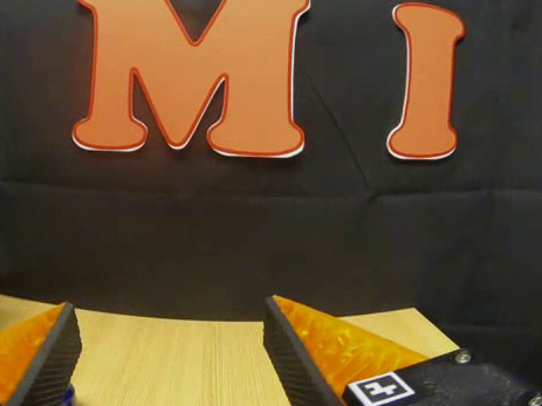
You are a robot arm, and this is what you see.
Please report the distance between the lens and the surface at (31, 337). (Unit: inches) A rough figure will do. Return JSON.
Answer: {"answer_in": 4}
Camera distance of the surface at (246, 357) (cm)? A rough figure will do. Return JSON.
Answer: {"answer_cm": 69}
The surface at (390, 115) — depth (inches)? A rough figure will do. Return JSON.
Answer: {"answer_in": 28}
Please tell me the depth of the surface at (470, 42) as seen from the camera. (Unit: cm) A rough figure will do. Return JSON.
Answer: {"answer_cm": 72}
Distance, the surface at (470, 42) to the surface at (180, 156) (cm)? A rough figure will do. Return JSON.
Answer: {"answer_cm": 72}
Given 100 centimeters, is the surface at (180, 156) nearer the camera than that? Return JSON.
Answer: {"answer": true}
